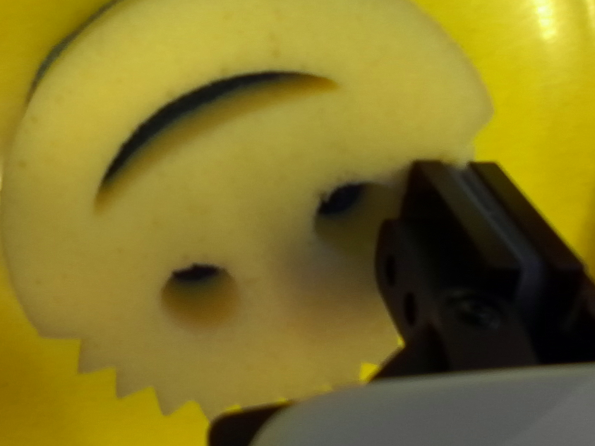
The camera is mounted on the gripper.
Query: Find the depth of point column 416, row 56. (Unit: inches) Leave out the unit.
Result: 5.7
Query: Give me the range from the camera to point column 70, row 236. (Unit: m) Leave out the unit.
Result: 0.145
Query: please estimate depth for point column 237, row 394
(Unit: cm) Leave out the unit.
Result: 17.4
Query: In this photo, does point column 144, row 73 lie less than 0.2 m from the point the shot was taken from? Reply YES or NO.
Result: YES
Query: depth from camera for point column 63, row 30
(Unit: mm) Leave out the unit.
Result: 164
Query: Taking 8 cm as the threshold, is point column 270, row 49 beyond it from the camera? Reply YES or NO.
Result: YES
